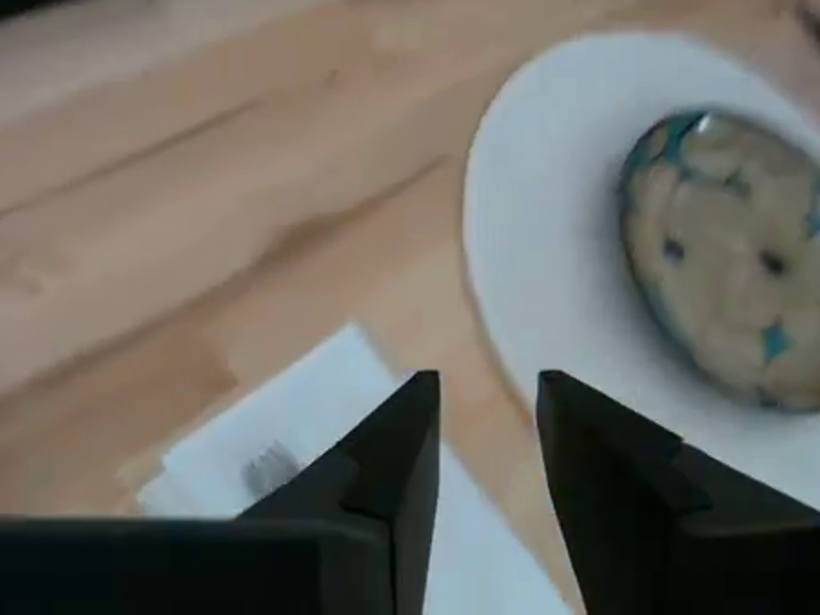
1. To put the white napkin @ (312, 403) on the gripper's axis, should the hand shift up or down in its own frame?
down
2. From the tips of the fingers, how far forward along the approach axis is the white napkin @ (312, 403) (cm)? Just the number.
15.8
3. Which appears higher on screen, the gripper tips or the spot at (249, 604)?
the gripper tips
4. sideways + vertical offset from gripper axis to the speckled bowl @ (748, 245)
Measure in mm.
207 right; 53 down
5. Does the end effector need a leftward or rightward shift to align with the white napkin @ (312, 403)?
left
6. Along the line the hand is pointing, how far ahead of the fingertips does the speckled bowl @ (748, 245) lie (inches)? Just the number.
11.8
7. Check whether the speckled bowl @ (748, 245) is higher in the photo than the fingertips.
yes
